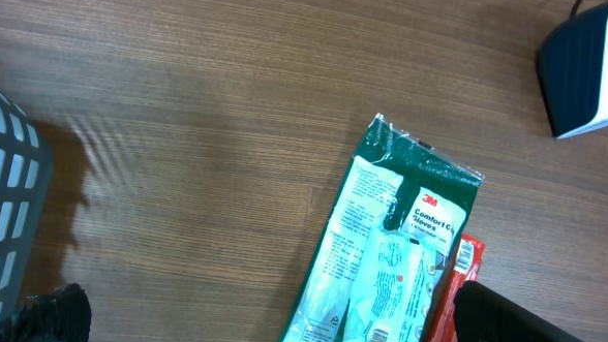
Distance from the fingertips to the grey slatted basket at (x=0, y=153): 21 cm.
The package at (x=399, y=174) sits 26 cm from the gripper's fingertips.
